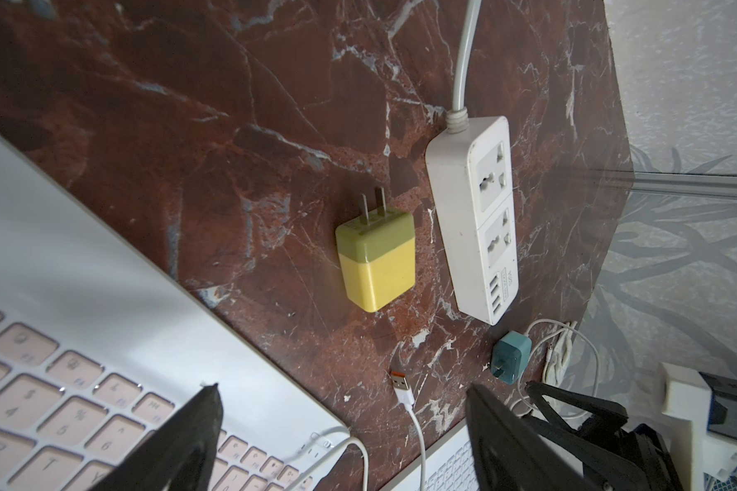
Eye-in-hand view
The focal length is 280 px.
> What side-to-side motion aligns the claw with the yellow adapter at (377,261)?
right 1.8cm
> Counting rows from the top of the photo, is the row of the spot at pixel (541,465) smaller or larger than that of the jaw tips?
larger
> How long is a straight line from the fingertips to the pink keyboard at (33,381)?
10.5cm
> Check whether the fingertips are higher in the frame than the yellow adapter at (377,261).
no
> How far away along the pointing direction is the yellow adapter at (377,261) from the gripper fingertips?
6.3cm
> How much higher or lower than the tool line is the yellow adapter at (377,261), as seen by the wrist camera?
up 1.4cm
